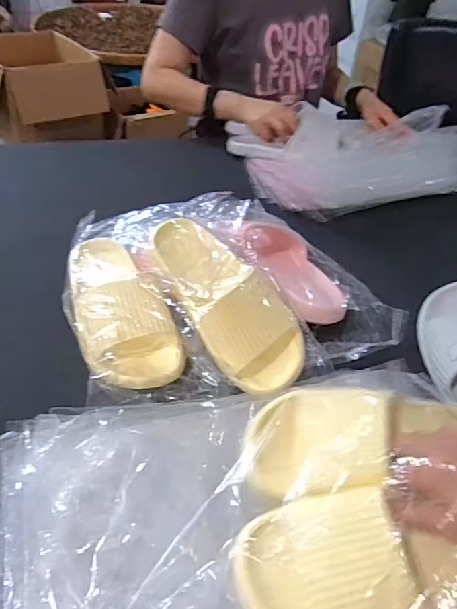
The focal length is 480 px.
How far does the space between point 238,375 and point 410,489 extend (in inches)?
8.32

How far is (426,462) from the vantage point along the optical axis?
35.8 centimetres

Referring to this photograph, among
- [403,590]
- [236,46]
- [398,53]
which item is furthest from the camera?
[398,53]

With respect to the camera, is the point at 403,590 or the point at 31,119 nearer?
the point at 403,590

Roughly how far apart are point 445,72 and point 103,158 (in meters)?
1.386

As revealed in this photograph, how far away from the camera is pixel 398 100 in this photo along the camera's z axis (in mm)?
1836

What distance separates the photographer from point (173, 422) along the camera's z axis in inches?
17.69

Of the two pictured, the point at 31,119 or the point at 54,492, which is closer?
the point at 54,492

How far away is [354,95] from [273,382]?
3.148ft

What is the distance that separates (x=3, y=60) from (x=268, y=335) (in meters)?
2.295

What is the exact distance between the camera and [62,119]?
2.138 m

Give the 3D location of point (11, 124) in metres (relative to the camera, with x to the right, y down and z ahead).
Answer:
(-0.906, -0.752, 1.991)

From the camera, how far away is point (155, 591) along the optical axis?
0.363m

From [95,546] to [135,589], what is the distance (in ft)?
0.144

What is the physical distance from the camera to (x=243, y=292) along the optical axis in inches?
19.74

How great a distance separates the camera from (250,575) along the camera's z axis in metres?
0.365

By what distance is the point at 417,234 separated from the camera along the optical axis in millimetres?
953

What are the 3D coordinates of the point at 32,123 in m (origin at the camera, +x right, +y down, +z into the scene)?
(-0.844, -0.781, 2.053)

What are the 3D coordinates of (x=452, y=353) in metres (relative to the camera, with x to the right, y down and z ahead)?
(0.253, 0.055, 0.537)

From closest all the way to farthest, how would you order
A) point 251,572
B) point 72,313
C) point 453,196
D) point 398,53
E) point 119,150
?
point 251,572
point 72,313
point 453,196
point 119,150
point 398,53

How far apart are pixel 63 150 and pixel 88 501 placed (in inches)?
36.29

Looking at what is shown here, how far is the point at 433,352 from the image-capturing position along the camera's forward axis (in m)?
0.564

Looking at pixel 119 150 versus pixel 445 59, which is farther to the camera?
pixel 445 59
